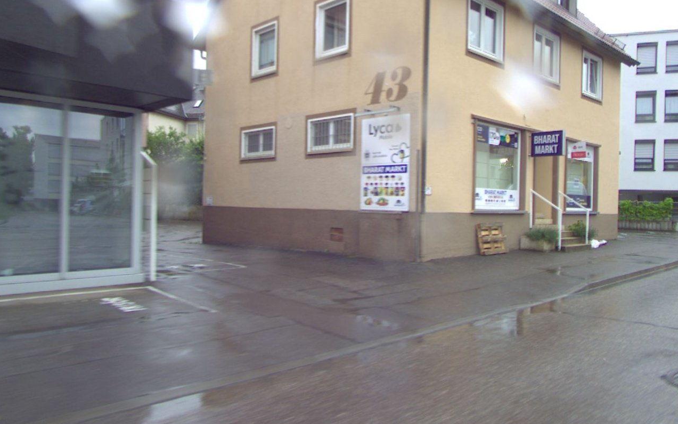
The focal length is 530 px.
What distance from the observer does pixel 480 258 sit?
12955mm

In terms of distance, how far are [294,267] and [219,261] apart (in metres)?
1.81

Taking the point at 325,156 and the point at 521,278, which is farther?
the point at 325,156

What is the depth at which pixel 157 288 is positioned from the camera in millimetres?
8521

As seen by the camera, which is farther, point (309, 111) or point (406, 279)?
point (309, 111)

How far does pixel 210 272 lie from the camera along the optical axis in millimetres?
10174

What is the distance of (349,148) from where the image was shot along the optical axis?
45.0 feet

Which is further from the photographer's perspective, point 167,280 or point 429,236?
point 429,236

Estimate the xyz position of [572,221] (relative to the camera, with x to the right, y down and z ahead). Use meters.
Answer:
(7.77, 0.29, 18.13)

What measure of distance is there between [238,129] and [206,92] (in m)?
2.50

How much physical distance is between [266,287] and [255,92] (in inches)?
365

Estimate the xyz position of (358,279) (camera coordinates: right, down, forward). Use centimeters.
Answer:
(35, 120, 981)

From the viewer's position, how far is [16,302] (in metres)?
6.99

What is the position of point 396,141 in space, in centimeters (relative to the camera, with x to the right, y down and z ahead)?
(135, -160, 1260)

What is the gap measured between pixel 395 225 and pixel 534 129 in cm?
621

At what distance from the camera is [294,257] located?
1290cm

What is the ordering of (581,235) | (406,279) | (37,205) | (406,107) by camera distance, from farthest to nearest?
1. (581,235)
2. (406,107)
3. (406,279)
4. (37,205)

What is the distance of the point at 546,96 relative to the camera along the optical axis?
1657 centimetres

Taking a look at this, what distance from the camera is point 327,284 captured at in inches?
369

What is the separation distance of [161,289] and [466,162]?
835 cm

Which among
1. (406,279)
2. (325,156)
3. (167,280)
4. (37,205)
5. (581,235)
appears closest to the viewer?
(37,205)

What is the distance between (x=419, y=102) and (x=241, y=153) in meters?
7.13

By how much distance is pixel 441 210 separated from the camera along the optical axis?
12.9 meters
